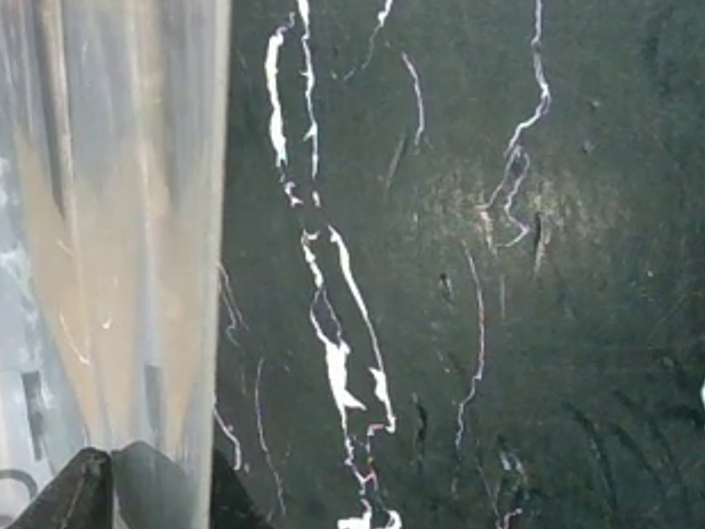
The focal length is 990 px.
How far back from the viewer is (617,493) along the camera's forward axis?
0.172 metres

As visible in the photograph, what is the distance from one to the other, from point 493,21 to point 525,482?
81 mm

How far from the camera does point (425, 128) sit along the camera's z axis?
18.0 cm

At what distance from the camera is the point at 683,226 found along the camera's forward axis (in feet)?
0.495

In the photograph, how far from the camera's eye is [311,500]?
0.779 feet

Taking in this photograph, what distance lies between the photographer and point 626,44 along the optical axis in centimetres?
15.0

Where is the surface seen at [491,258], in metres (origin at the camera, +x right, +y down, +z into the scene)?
(0.023, -0.001, 0.178)

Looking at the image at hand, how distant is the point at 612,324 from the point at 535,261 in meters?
0.017

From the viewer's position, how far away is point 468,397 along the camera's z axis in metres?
0.191

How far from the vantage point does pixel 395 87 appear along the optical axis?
7.19 inches

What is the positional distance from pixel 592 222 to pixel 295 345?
84 millimetres

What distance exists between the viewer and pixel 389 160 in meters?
0.189

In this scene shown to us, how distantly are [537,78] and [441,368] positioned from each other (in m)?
0.059

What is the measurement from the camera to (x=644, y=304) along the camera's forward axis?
159mm

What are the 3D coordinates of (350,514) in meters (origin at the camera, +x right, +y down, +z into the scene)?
(-0.001, 0.058, 0.228)

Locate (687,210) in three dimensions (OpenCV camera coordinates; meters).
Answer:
(0.046, -0.007, 0.150)

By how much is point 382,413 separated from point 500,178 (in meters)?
0.062

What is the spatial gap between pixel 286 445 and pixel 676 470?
102 millimetres
